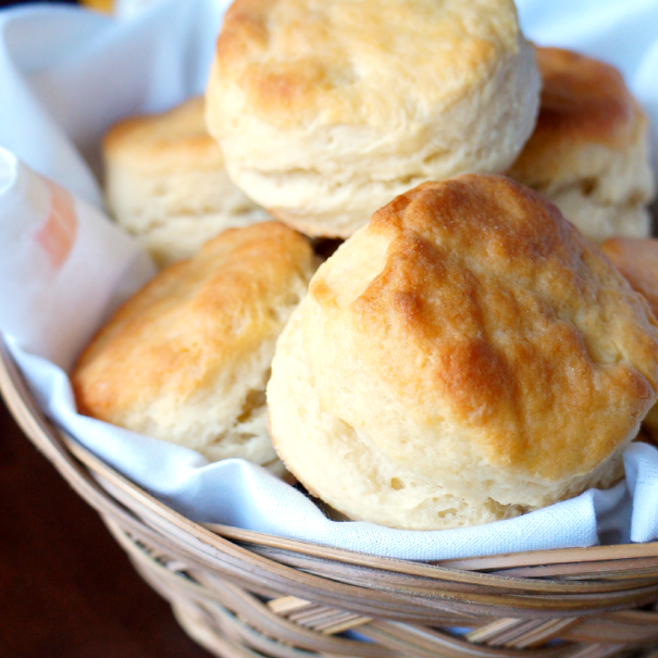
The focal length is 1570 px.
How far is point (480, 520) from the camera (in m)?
0.290
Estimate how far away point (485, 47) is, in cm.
32.0
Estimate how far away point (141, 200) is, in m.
0.361
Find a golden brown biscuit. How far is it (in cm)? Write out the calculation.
Position in the image: (463, 363)
Opposite edges: (272, 430), (640, 300)
Span in pixels = √((640 − 272)² + (430 − 300)²) = 390 px
True span ≈ 7.2 cm
Depth = focal length × true span ÷ span in pixels = 1570 × 7.2 ÷ 390 = 29.0 cm
